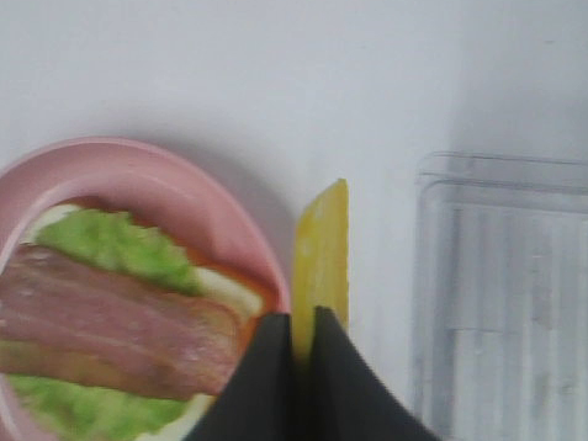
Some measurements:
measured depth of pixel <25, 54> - 13.5 inches
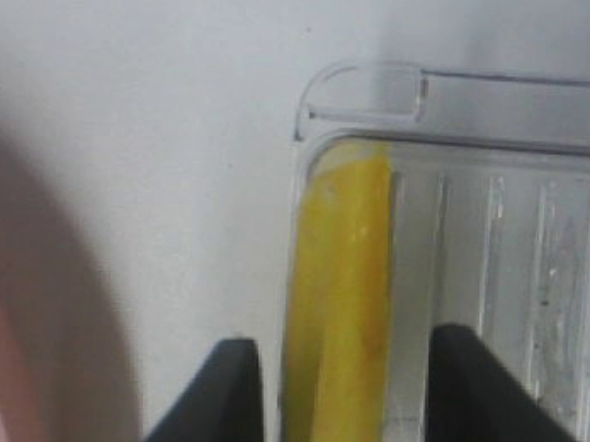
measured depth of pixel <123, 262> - 7.7 inches
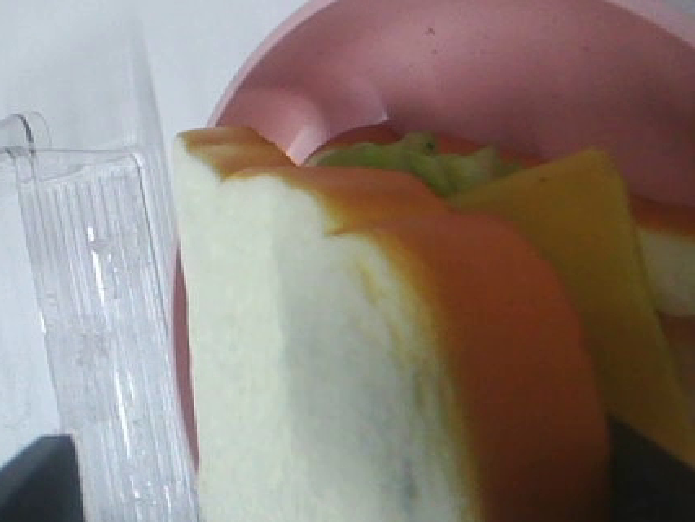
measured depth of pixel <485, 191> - 6.0 inches
